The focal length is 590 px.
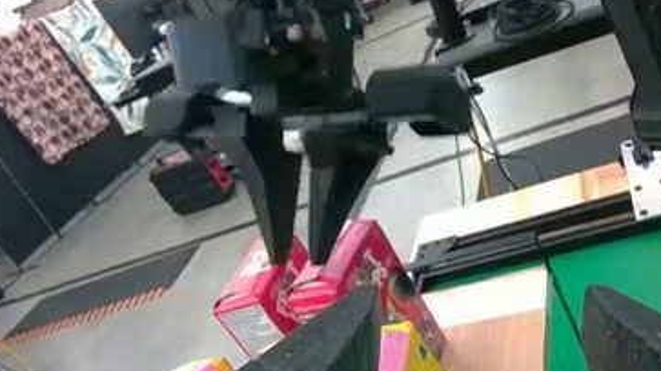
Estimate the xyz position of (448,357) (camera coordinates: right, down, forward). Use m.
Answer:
(0.088, 0.129, 0.428)

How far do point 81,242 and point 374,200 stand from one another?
9.939 feet

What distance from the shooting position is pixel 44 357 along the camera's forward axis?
3.534m

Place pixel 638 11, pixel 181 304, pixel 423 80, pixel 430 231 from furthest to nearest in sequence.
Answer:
pixel 181 304, pixel 430 231, pixel 638 11, pixel 423 80

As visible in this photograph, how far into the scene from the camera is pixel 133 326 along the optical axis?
329.5cm

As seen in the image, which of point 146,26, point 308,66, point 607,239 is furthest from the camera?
point 146,26

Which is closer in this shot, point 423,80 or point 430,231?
point 423,80

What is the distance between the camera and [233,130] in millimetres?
340

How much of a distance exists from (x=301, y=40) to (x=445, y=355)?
0.836 feet

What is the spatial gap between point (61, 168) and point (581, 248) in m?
5.624

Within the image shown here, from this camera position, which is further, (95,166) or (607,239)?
(95,166)

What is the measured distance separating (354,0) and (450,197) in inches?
97.83

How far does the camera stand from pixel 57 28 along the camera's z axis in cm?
543.0

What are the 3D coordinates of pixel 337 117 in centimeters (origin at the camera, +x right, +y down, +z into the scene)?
(0.5, -3.6, 32.0)

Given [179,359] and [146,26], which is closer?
[179,359]

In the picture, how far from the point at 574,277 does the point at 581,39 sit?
1.691ft

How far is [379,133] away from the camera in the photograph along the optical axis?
0.327 meters

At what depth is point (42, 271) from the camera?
16.375 ft

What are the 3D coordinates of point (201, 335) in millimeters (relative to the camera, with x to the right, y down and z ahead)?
(-585, 699, 2841)

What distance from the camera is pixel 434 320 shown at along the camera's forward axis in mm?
443

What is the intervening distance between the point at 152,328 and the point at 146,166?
3.298 metres

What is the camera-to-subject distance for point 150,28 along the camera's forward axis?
447.1 cm

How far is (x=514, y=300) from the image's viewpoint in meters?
0.438
